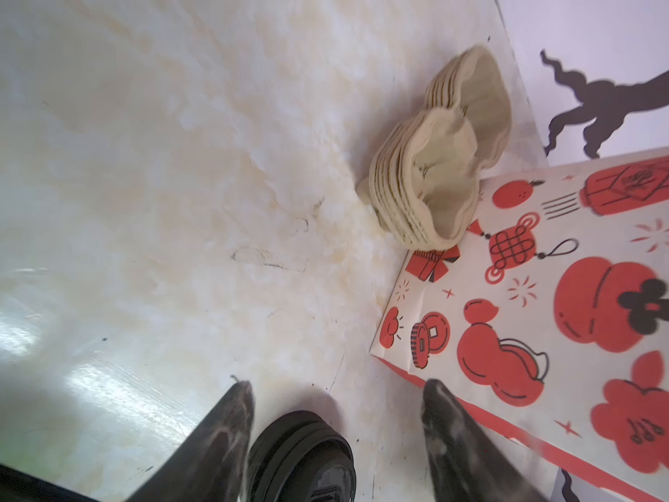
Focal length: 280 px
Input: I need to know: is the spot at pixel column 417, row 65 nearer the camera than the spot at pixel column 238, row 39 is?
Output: nope
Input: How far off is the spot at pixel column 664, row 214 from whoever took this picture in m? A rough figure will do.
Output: 0.17 m
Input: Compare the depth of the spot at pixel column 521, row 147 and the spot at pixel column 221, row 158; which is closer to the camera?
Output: the spot at pixel column 221, row 158
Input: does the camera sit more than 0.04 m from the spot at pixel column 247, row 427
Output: yep
